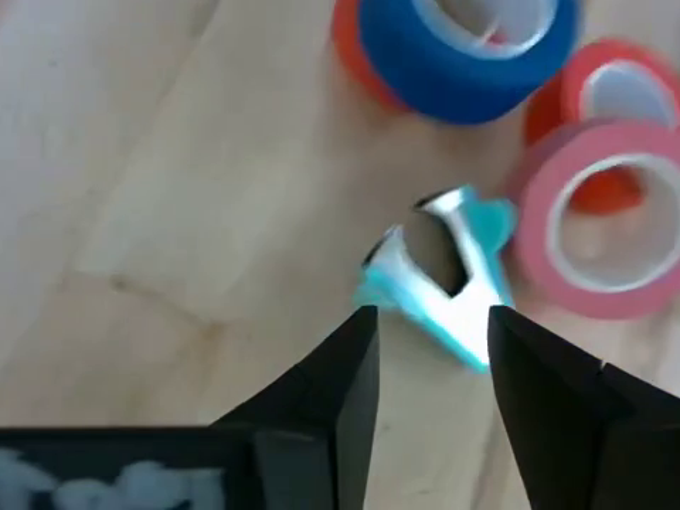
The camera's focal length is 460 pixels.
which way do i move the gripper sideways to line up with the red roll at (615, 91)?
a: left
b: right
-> b
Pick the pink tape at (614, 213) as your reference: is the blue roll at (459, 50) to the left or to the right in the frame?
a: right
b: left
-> b
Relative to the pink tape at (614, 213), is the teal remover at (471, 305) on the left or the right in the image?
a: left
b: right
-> a
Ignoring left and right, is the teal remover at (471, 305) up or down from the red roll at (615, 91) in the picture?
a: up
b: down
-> b
